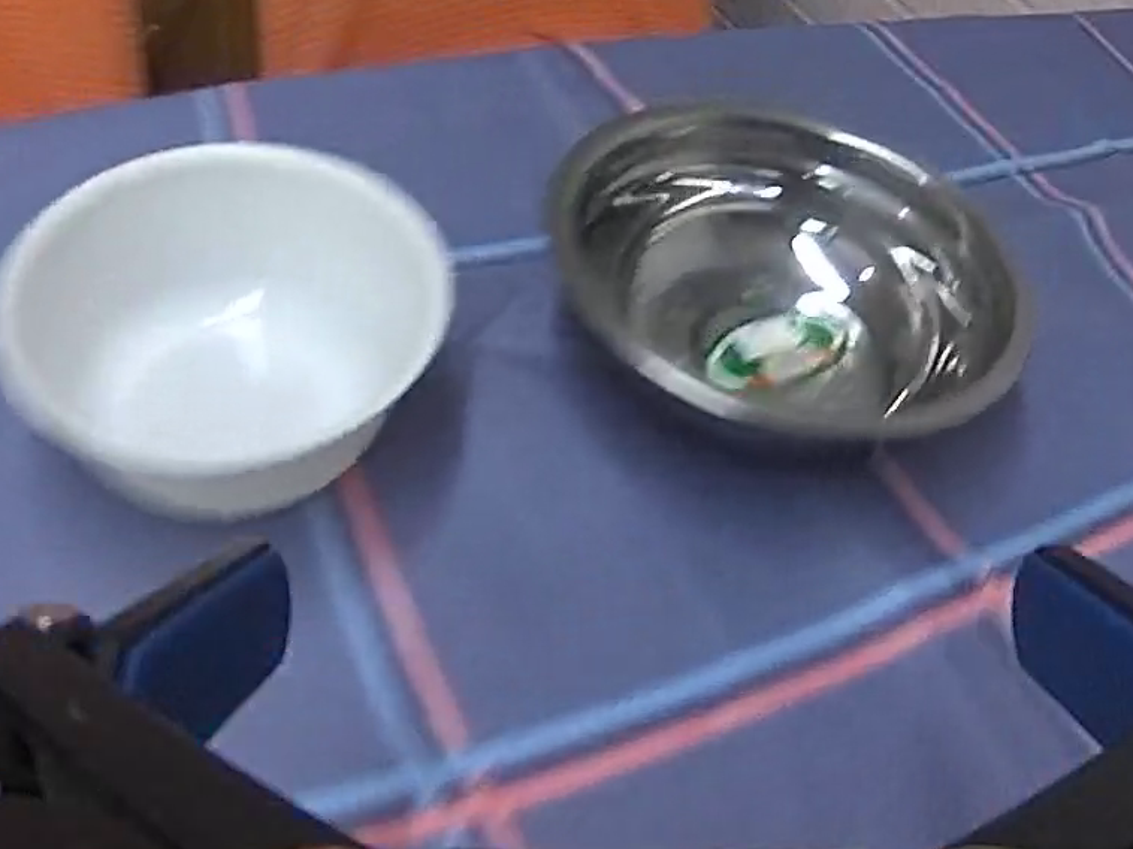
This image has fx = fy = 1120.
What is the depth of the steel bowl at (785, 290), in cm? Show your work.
Physical size ≈ 13.8 cm
Edges: (550, 239), (1025, 318)
Size in pixels = √((1025 − 550)² + (318 − 239)²) = 482 px
Depth = focal length × physical size ÷ size in pixels = 1120 × 13.8 ÷ 482 = 32.1 cm
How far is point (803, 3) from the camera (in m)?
1.028
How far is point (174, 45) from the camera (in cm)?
98.0
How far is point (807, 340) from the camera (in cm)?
33.5
